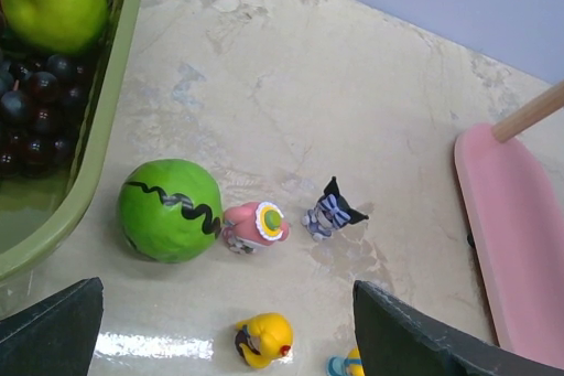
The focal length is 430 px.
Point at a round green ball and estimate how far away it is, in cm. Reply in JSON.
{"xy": [170, 208], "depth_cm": 29.8}
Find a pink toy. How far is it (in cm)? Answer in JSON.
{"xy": [542, 307], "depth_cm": 50.6}
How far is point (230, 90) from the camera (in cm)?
47.5
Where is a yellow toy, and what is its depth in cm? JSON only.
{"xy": [266, 335], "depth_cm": 31.6}
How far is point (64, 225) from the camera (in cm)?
17.4
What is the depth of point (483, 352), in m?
0.085
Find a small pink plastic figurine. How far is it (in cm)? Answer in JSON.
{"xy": [256, 224], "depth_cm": 34.9}
